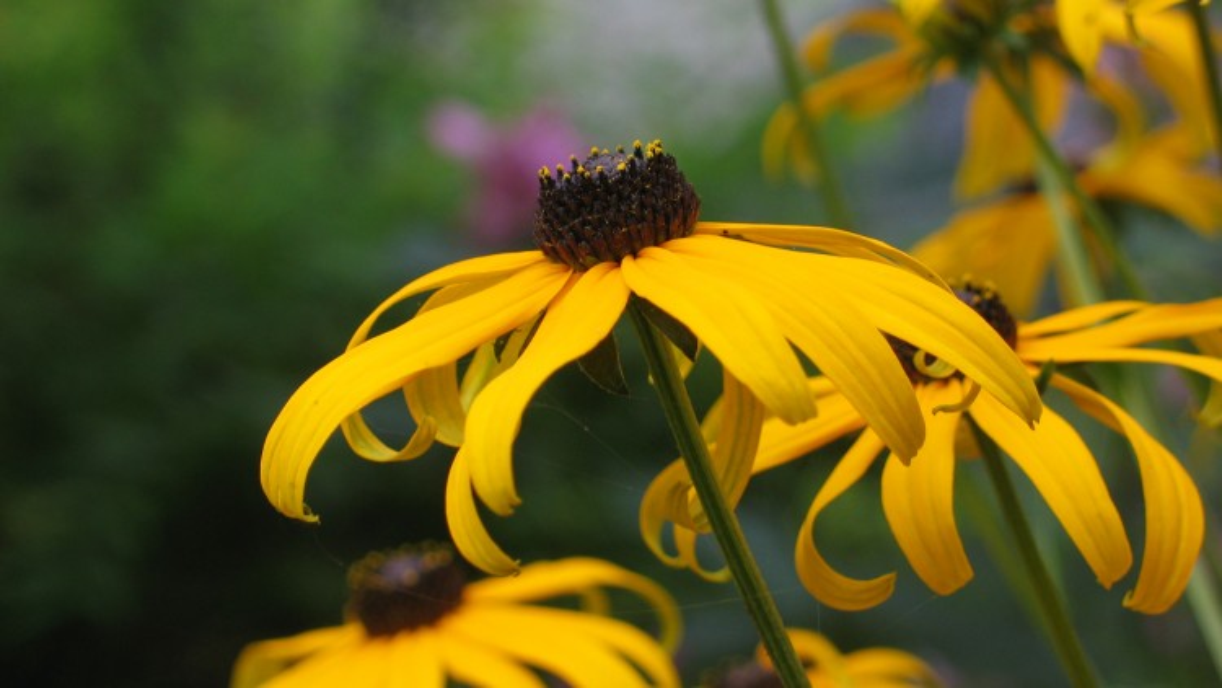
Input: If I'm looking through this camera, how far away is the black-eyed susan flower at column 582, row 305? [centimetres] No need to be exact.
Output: 24
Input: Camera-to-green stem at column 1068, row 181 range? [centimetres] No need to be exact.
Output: 33
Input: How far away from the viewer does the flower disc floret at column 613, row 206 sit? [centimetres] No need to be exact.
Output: 26
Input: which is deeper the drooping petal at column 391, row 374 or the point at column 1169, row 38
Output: point at column 1169, row 38
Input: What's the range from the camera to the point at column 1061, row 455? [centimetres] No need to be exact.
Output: 25
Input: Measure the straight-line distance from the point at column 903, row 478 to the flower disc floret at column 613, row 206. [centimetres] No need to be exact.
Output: 4
